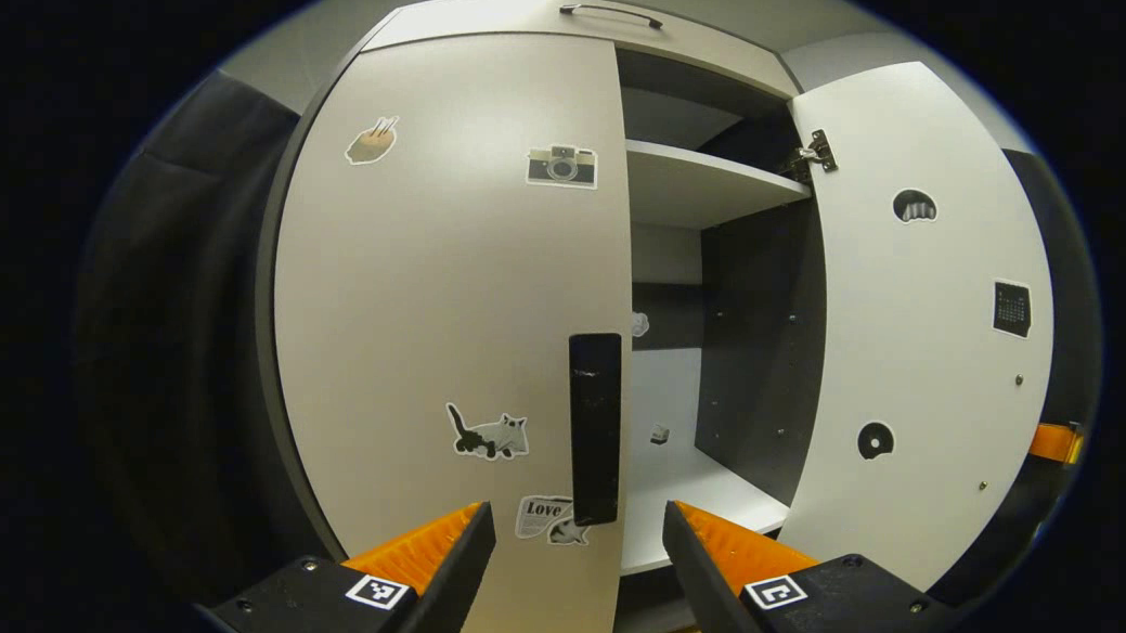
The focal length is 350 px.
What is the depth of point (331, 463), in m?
0.191
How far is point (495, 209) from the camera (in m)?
0.196
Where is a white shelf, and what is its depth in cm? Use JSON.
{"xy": [704, 183], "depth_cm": 31.6}
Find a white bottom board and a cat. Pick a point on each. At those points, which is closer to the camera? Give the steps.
White bottom board: at (694, 493), depth ≈ 42.7 cm
Cat: at (489, 438), depth ≈ 21.7 cm
Depths: 21.7 < 42.7
Closer: cat
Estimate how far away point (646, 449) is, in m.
0.568
